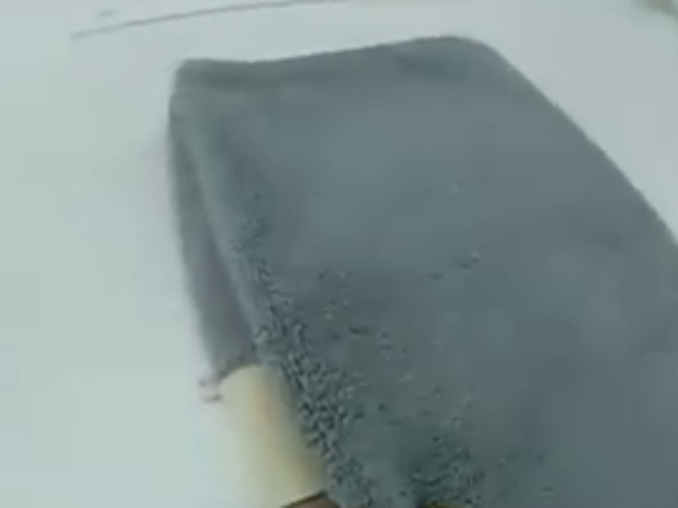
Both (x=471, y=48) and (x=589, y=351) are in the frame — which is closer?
(x=589, y=351)

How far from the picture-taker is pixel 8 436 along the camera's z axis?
0.13 meters

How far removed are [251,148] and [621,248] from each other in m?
0.15

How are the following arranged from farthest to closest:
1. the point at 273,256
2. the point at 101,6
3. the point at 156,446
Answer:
1. the point at 101,6
2. the point at 273,256
3. the point at 156,446

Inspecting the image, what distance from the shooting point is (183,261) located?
0.589ft

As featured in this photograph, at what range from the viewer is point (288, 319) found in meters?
0.15

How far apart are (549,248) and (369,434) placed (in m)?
0.10

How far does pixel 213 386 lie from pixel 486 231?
10.3 cm

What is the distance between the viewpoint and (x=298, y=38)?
31.4 centimetres

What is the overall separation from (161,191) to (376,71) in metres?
0.12

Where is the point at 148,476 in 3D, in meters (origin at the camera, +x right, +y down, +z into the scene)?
(-0.053, 0.058, 0.127)

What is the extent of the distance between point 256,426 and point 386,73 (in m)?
0.18

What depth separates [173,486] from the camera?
0.13 m

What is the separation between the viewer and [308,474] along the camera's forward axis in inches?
5.14

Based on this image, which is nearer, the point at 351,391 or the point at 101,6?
the point at 351,391

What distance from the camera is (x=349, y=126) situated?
0.22m

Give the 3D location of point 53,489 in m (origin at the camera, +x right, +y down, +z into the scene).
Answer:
(-0.080, 0.062, 0.120)

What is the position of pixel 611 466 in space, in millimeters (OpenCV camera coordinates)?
(71, 57, 120)

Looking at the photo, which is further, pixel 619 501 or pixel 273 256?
pixel 273 256

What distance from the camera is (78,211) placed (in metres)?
0.19

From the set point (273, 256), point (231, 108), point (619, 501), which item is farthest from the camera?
point (231, 108)

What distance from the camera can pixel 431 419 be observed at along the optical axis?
129 mm

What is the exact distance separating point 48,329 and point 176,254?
0.05 metres
